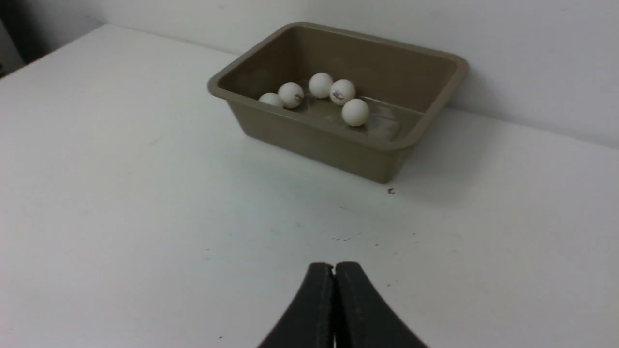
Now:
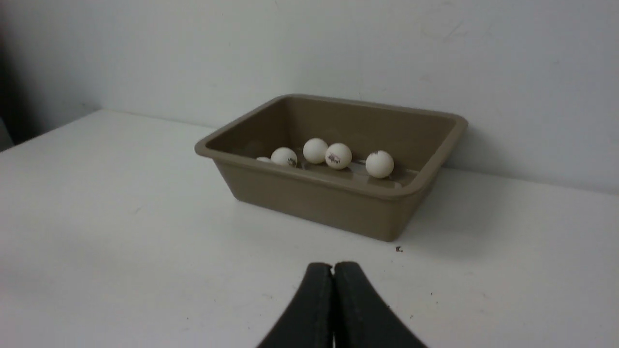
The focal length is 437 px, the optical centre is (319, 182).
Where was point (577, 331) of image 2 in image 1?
[534, 271]
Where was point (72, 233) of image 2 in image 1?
[99, 162]
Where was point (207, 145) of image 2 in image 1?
[219, 83]
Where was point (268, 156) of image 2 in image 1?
[275, 92]
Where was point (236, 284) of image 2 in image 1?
[249, 218]
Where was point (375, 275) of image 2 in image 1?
[369, 214]
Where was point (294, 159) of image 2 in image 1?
[300, 95]
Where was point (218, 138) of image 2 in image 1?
[229, 75]
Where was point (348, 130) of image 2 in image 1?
[355, 63]
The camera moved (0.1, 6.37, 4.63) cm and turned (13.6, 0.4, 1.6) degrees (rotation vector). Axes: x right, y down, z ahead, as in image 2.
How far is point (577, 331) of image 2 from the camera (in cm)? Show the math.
In image 1: (534, 271)
Lens distortion: small
With the camera's turn undone = (534, 271) rotated by (-13.6, -0.4, -1.6) degrees = (551, 379)
Parallax in y = 379 - 331 = 48 px
Pixels from centre = 379 - 182 = 197 px
Depth = (focal length × move down - pixels from centre × move ahead) / parallax = (437 × 6.37 - 197 × 4.63) / 48 = (2783.69 - 912.11) / 48 = 1871.58 / 48 = 39.0 cm
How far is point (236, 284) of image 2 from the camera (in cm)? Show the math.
In image 1: (249, 218)
Lens distortion: small
With the camera's turn undone = (249, 218) rotated by (-13.6, -0.4, -1.6) degrees = (245, 329)
Parallax in y = 329 - 284 = 45 px
Pixels from centre = 329 - 182 = 147 px
Depth = (focal length × move down - pixels from centre × move ahead) / parallax = (437 × 6.37 - 147 × 4.63) / 45 = (2783.69 - 680.61) / 45 = 2103.08 / 45 = 46.7 cm
